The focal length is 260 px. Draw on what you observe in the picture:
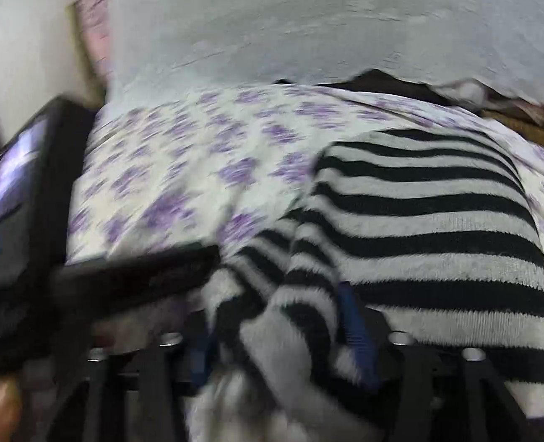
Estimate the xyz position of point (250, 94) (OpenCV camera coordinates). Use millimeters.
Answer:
(-47, -259, 487)

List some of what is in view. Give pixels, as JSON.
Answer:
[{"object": "sweater", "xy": [431, 233]}]

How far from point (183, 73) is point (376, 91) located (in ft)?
1.83

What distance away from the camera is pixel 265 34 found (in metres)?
0.52

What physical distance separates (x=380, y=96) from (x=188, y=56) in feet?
1.86

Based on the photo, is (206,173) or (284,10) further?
(284,10)

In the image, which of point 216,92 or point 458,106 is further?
point 216,92

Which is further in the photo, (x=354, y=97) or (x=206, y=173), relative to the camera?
(x=354, y=97)

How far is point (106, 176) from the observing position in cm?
35.7

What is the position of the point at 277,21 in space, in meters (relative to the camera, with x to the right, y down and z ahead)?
(0.004, -0.478, 0.484)

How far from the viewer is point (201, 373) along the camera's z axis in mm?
69

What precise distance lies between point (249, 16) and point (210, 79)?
0.22 meters

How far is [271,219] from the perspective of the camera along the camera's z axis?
219 mm

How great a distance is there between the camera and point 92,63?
1.07 metres

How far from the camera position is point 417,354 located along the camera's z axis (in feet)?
0.21

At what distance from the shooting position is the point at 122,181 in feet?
1.06

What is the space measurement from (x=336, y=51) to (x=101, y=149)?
58.4 cm

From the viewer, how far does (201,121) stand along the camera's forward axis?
456mm
